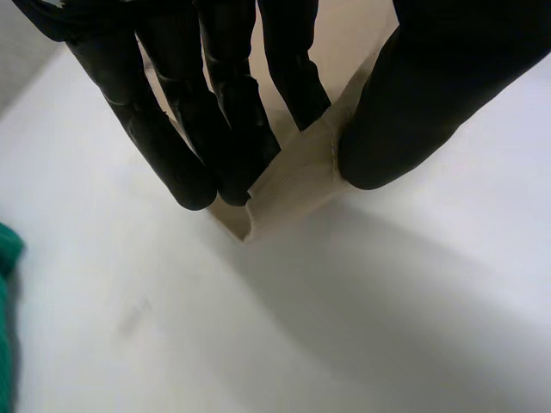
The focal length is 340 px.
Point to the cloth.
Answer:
(297,176)

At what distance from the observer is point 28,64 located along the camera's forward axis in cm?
57.6

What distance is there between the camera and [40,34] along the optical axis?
57.2 cm

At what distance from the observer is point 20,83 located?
57.9 cm

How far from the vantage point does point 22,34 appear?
556 mm

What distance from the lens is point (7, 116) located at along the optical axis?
58.0 centimetres

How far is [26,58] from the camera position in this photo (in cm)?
57.1

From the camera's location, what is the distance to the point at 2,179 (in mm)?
454
